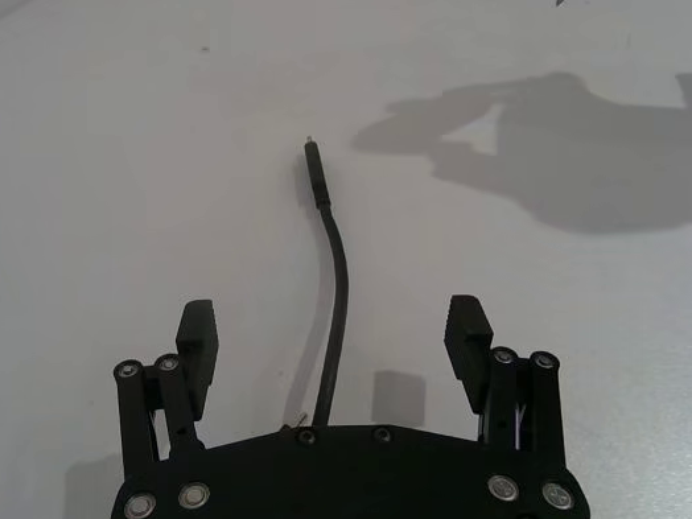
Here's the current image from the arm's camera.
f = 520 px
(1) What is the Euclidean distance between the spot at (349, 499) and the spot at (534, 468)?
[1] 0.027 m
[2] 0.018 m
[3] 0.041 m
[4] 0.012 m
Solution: [3] 0.041 m
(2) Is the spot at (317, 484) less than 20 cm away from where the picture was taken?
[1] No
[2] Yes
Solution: [2] Yes
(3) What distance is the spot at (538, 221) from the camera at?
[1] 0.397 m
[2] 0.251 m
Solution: [2] 0.251 m
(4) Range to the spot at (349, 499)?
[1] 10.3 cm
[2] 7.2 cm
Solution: [1] 10.3 cm
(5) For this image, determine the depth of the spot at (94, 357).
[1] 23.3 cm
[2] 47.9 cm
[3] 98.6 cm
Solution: [1] 23.3 cm
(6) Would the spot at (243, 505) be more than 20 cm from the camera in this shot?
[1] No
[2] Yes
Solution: [1] No
